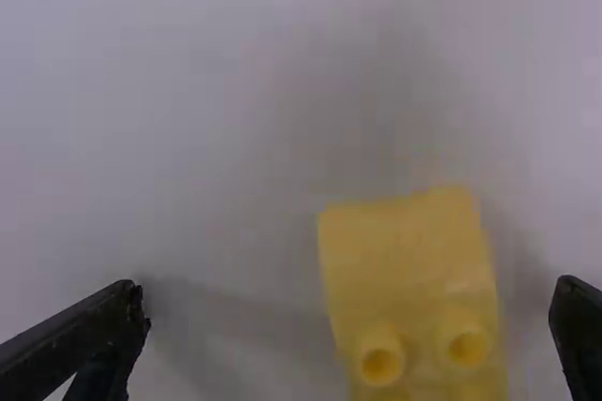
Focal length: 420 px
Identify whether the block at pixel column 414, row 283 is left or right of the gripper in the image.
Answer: Right for the block at pixel column 414, row 283.
